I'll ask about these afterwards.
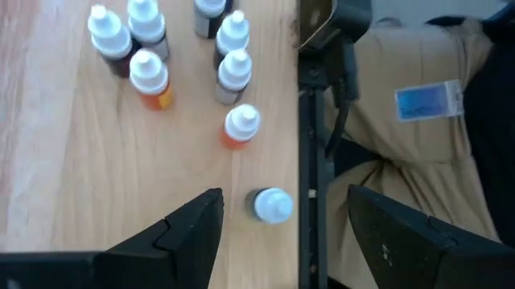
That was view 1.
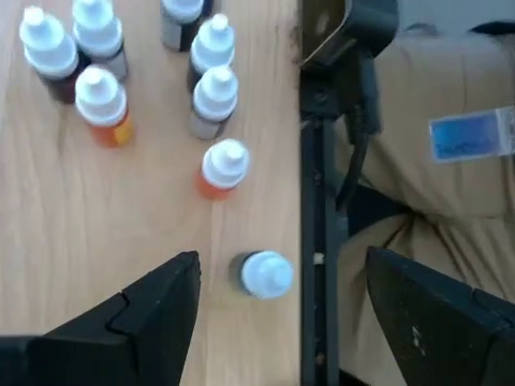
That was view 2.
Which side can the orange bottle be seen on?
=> left
